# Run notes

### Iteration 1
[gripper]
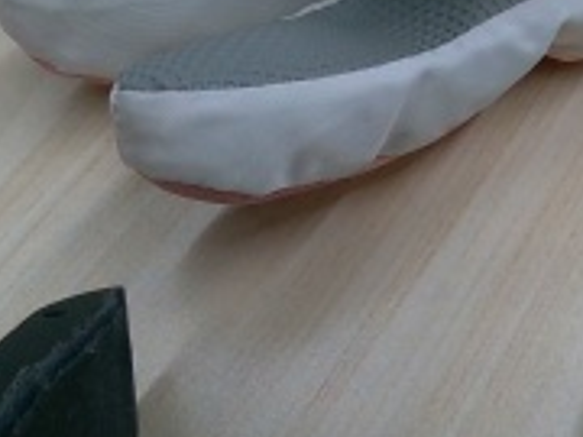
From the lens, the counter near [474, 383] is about 10.3 centimeters away.

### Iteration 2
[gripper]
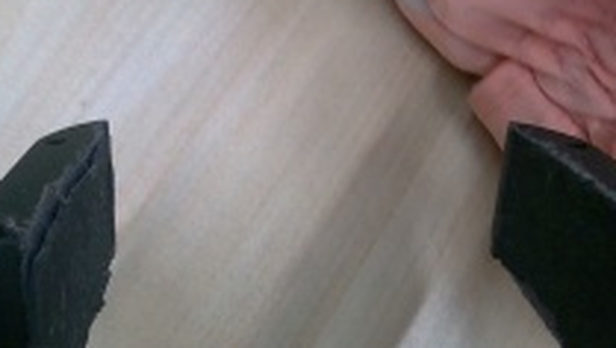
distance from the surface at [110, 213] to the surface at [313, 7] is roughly 6.9 centimeters

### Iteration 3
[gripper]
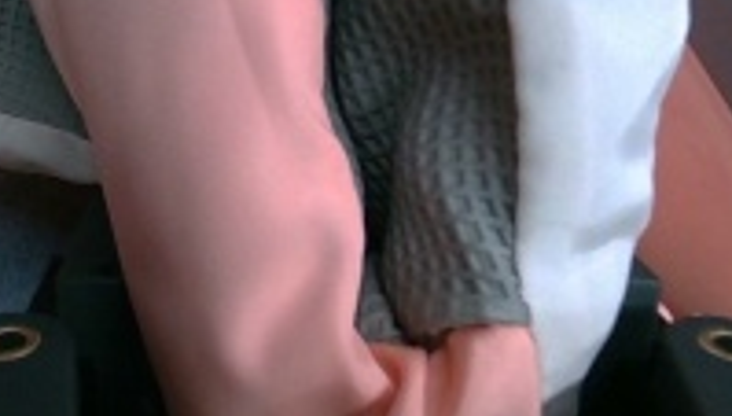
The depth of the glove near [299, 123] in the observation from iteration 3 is 6.5 centimeters.
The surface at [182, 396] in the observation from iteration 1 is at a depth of 10.6 centimeters.
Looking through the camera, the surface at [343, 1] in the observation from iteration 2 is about 14.0 centimeters away.
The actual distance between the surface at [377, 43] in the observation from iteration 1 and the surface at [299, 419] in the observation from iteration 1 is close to 5.6 centimeters.
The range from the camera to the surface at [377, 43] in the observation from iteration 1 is 10.4 centimeters.
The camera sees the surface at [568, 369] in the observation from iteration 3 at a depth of 7.8 centimeters.
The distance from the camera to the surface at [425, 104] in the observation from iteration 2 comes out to 13.7 centimeters.
